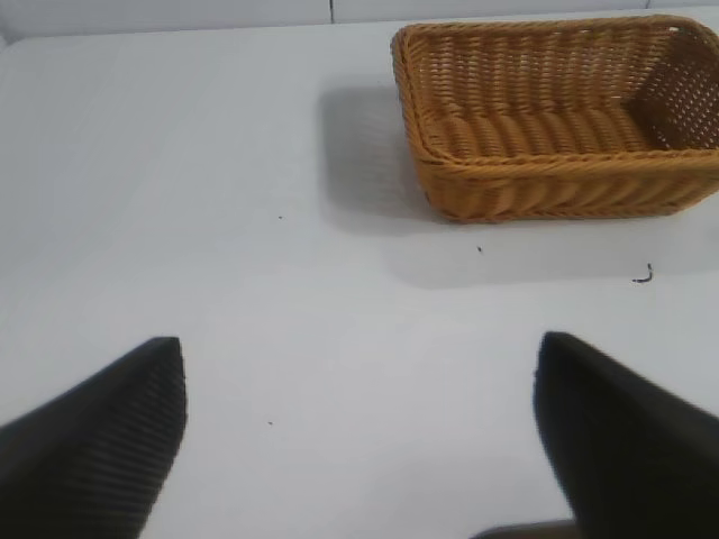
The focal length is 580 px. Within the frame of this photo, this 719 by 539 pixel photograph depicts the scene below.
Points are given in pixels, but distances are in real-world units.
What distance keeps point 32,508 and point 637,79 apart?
0.545 meters

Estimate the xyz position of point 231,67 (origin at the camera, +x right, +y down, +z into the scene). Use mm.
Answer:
(-128, -178, 556)

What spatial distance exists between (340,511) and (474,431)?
0.294 ft

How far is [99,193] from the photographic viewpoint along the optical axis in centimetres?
44.7

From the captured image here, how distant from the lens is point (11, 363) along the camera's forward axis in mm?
360

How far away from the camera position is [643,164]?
0.369 m

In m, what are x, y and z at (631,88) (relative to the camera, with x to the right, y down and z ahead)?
(0.232, -0.146, 0.512)

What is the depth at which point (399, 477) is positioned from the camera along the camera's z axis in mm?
327

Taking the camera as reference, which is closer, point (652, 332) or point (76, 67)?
point (652, 332)

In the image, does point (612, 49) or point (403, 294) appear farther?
point (612, 49)

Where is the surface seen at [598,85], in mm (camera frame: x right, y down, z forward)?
(202, -147, 509)

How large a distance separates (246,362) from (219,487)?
0.075 m

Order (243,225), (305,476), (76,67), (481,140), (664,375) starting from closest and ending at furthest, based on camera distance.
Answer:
(305,476) → (664,375) → (243,225) → (481,140) → (76,67)

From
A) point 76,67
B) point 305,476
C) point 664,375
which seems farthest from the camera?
point 76,67

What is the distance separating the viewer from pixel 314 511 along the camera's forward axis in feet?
1.036

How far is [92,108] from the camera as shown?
51.3 centimetres

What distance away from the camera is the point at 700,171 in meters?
0.387

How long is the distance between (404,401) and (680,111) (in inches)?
13.09

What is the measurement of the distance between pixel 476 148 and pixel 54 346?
0.339 metres

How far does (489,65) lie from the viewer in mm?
488

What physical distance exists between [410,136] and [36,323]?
10.66 inches

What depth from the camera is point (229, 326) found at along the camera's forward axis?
1.244 feet
